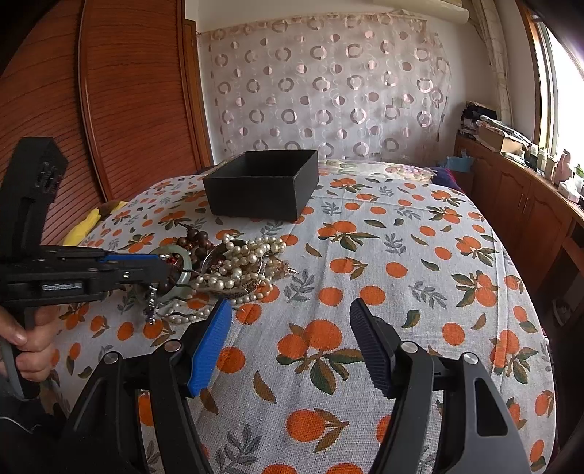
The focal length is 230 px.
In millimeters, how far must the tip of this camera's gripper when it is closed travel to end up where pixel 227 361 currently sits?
62

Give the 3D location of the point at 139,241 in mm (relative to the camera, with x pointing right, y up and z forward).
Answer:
(-218, 7, 271)

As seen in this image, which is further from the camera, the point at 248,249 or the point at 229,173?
the point at 229,173

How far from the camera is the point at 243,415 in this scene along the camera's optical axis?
4.13 inches

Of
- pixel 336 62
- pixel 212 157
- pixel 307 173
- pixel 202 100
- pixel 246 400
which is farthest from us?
pixel 212 157

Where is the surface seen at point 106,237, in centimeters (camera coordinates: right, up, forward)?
(-32.2, 1.5, 29.3)

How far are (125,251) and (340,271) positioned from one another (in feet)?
0.934

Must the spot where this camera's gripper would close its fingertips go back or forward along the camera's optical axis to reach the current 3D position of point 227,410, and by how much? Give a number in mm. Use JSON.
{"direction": "back", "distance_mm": 22}

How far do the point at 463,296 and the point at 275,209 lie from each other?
0.223m

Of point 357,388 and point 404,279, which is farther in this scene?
point 404,279

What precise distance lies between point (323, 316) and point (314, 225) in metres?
0.125

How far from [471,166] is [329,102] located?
135.0cm

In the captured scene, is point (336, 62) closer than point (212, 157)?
Yes

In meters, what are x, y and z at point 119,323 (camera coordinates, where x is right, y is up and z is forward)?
(-0.163, -0.074, 0.158)

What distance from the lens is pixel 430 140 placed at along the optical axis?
1.606m

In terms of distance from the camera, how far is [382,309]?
0.524 feet

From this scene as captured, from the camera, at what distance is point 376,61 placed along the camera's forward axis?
1.343 meters

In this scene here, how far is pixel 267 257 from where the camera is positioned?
0.722 ft

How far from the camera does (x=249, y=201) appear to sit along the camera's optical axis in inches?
10.56

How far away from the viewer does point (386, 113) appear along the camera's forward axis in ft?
5.341

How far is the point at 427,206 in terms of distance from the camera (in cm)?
28.1

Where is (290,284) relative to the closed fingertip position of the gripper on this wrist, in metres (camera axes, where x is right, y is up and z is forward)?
(-0.001, 0.003, 0.062)

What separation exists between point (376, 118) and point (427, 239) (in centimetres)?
195.8

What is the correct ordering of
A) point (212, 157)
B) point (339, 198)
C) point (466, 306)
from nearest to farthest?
point (466, 306)
point (339, 198)
point (212, 157)

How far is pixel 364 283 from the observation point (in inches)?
7.24

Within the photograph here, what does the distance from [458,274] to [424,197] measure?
0.568 ft

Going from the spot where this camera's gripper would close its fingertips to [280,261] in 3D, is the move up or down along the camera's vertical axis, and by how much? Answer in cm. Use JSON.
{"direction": "up", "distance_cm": 2.3}
